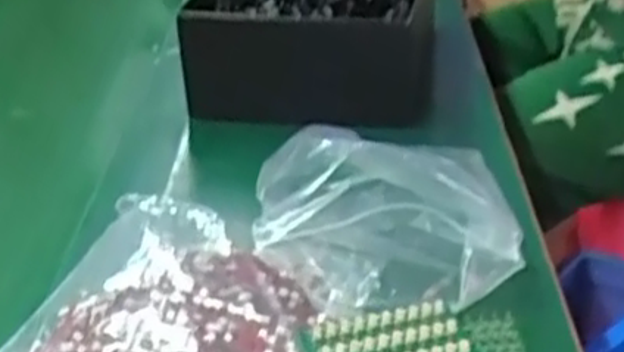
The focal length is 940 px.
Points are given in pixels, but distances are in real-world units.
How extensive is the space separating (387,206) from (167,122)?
0.251 metres

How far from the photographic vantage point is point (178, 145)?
0.704m

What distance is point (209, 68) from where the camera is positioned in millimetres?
915

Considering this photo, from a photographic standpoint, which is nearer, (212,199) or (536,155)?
(212,199)

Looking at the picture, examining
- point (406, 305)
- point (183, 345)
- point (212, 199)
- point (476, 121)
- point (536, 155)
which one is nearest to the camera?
point (183, 345)

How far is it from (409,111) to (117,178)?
28.5cm

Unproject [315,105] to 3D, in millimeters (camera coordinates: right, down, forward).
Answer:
(4, -68, 914)

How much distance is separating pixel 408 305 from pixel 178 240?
141 mm

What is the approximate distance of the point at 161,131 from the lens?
0.723 metres

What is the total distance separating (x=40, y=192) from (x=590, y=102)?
1039mm

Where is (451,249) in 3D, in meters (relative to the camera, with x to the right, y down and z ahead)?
(0.080, 0.042, 0.534)

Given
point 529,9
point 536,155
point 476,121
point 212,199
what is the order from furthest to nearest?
point 529,9, point 536,155, point 476,121, point 212,199

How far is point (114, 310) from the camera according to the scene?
493 mm

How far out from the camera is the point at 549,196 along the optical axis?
122.7cm

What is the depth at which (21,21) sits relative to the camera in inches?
61.89

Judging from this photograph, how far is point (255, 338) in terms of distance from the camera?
1.506 ft

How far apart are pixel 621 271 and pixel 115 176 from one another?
77.9cm

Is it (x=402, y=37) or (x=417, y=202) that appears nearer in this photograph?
(x=417, y=202)

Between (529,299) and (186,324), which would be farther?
(529,299)

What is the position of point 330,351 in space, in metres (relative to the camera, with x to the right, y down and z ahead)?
(0.009, 0.089, 0.473)

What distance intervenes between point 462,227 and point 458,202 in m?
0.015

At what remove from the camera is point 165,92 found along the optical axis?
740 mm

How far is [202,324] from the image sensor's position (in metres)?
0.459
